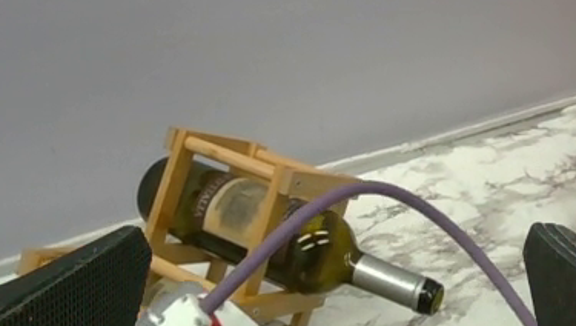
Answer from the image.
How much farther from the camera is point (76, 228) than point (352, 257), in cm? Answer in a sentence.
Compared with point (352, 257), point (76, 228) is farther from the lens by 31 centimetres.
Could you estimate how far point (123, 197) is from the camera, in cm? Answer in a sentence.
Along the camera's viewing axis, point (123, 197) is 84 centimetres out.
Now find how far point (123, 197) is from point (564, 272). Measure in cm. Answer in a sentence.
Point (564, 272) and point (123, 197) are 76 centimetres apart.
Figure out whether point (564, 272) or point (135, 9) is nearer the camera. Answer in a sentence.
Between point (135, 9) and point (564, 272), the one closer to the camera is point (564, 272).
